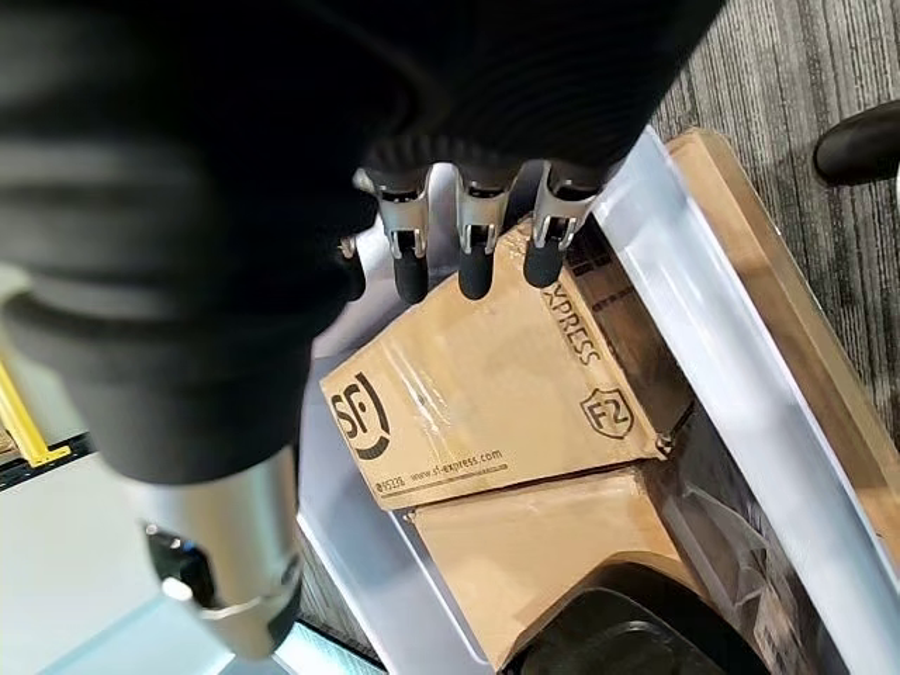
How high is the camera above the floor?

0.657 m

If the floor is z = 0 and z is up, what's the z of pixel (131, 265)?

0.637 m

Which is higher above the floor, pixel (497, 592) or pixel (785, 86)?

pixel (497, 592)

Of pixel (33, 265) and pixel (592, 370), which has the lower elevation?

pixel (592, 370)

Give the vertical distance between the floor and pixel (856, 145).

0.039 m

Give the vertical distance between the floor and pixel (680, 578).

0.402 m

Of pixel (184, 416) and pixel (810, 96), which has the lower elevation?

pixel (810, 96)

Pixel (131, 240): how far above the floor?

0.637 m

